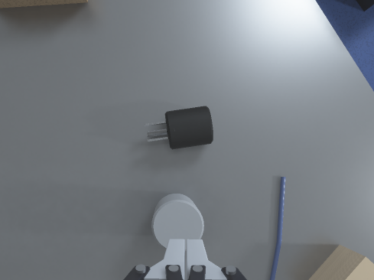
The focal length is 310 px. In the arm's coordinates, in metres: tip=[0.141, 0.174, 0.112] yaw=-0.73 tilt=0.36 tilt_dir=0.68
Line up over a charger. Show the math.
Charger: pixel (185, 127)
Where the gripper would land: (181, 234)
Offset right in the picture: about 0.004 m
Offset up in the picture: about 0.078 m
Picture right, in the arm's axes = (cos(yaw), sin(yaw)) = (cos(-0.73), sin(-0.73)) = (0.745, -0.667)
Picture up, in the arm's axes = (-sin(yaw), cos(yaw)) = (0.667, 0.745)
Move = offset right * picture right + offset up * picture up = 0.004 * (0.745, -0.667) + 0.078 * (0.667, 0.745) = (0.055, 0.055) m
Goal = tip + move = (0.141, 0.174) + (0.055, 0.055) = (0.196, 0.229) m
Distance to move = sqrt(0.055^2 + 0.055^2) = 0.078 m
Lined up to begin with (within 0.02 m)? 0.078 >= 0.02, so no
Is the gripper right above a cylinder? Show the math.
Cylinder: pixel (176, 219)
Where the gripper would land: (181, 234)
Offset right in the picture: about -0.003 m
Offset up in the picture: about 0.011 m
Picture right, in the arm's axes = (cos(yaw), sin(yaw)) = (cos(-0.73), sin(-0.73)) = (0.745, -0.667)
Picture up, in the arm's axes = (-sin(yaw), cos(yaw)) = (0.667, 0.745)
Move = offset right * picture right + offset up * picture up = -0.003 * (0.745, -0.667) + 0.011 * (0.667, 0.745) = (0.005, 0.010) m
Goal = tip + move = (0.141, 0.174) + (0.005, 0.010) = (0.146, 0.184) m
Distance to move = sqrt(0.005^2 + 0.010^2) = 0.011 m
Lined up (within 0.02 m)? 0.011 < 0.02, so yes
